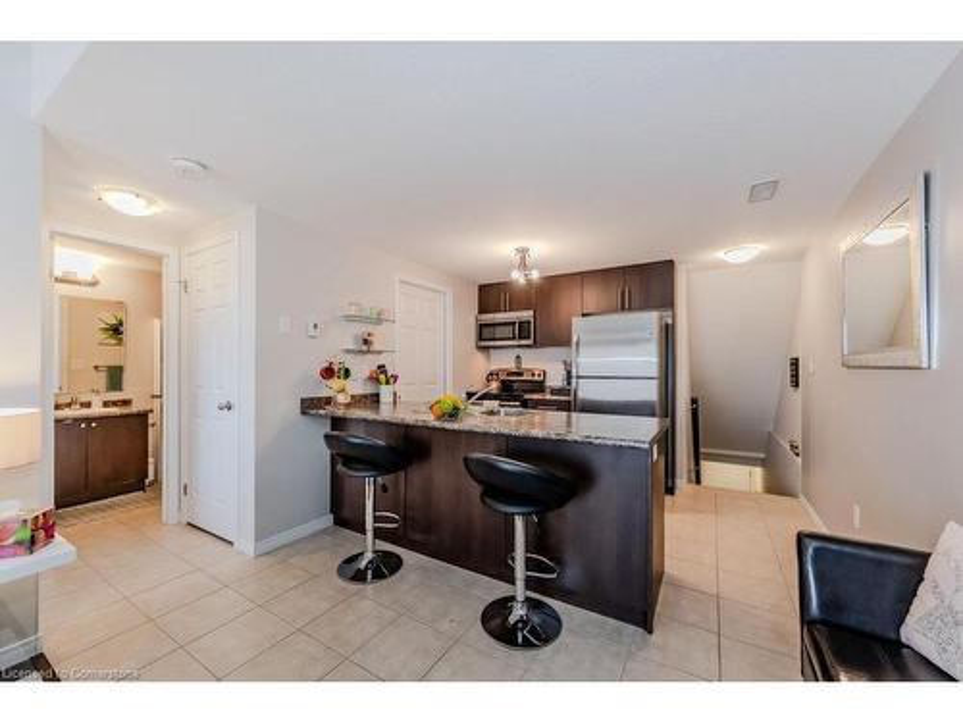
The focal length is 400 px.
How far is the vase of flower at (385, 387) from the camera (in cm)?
332.8
